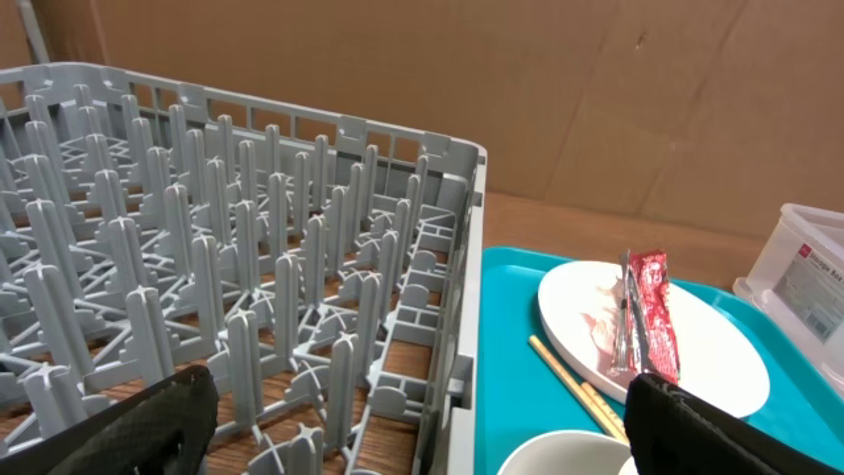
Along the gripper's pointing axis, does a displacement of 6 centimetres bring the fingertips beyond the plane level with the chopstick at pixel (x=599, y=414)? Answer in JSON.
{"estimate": false}
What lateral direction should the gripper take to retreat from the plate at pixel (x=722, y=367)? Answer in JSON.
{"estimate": "left"}
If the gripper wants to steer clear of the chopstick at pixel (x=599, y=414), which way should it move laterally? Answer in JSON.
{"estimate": "left"}
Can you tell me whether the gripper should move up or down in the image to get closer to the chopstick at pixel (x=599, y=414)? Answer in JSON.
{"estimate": "down"}
